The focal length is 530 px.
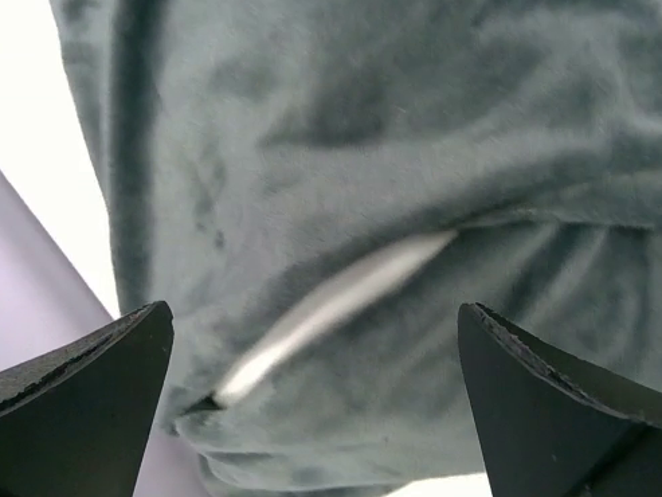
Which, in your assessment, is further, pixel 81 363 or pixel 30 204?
pixel 30 204

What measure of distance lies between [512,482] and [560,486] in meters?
0.03

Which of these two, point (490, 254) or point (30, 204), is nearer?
point (490, 254)

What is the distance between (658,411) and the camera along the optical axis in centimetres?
7.4

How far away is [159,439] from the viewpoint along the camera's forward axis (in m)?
0.45

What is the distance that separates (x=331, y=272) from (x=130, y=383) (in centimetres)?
10.2

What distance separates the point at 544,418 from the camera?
8.9 cm

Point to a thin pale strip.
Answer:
(324, 314)

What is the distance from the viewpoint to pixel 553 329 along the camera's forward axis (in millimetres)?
204

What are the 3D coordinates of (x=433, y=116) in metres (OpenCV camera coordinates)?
(0.039, -0.051, 0.204)

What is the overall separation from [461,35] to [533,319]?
0.11 meters

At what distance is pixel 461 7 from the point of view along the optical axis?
0.659 feet

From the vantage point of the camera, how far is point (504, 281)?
0.20m

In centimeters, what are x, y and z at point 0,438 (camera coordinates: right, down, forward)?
(-4.7, 2.7, 7.5)

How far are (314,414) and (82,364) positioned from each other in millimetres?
145

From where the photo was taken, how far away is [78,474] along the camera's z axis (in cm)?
9.7

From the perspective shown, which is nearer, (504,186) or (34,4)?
(504,186)

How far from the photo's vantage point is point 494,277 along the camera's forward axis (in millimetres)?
204
